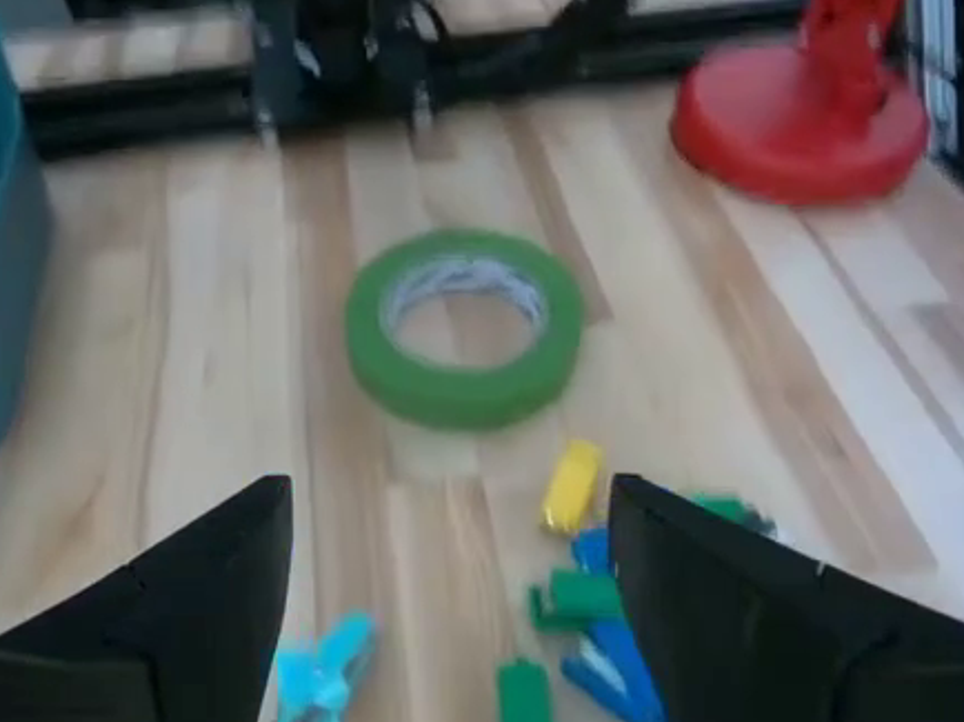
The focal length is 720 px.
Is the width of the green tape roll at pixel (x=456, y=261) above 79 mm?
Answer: yes
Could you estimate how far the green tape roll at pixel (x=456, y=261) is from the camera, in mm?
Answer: approximately 389 mm
